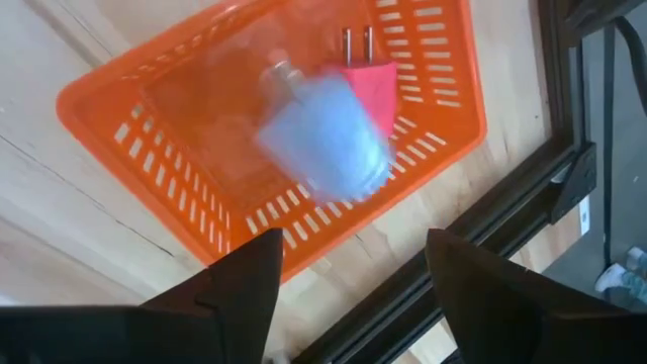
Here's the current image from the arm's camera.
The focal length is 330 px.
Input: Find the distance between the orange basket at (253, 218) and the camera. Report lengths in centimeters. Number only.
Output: 19.1
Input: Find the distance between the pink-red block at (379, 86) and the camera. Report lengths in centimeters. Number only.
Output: 16.5
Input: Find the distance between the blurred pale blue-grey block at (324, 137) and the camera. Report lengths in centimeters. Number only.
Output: 15.8
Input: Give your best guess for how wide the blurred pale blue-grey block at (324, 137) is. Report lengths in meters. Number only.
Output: 0.064
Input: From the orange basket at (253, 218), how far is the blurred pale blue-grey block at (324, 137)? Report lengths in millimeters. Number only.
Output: 68
